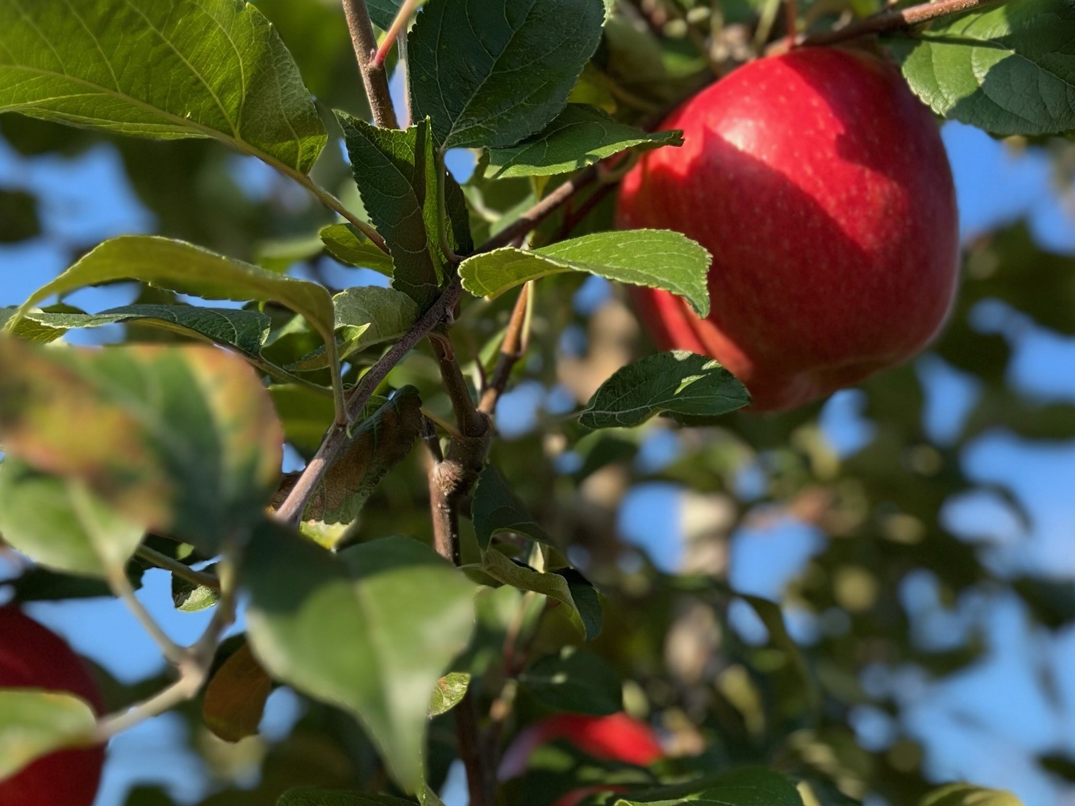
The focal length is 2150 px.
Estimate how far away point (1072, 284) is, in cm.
76.8
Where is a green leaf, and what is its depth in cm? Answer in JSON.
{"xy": [110, 49], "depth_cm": 41.6}
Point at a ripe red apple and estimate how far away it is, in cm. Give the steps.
Position in the image: (803, 221)
Edges: (803, 49), (805, 399)
Apparent size = sqrt((805 - 803)^2 + (399 - 49)^2) = 350 px
Physical size ≈ 8.2 cm
Distance = focal length * physical size / apparent size = 2150 * 8.2 / 350 = 50.4 cm
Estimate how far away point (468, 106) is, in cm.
44.2
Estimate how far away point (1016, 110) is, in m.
0.464
